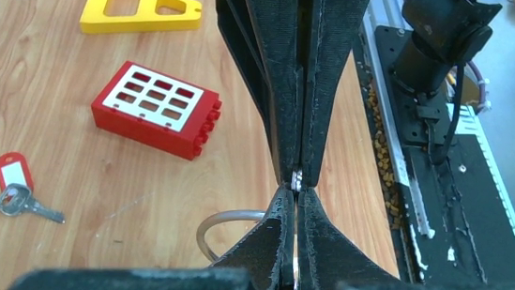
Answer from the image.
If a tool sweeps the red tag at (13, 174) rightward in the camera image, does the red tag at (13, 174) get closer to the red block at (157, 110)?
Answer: yes
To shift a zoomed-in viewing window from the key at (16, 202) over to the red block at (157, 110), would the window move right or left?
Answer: right
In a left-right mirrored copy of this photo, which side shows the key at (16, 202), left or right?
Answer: right
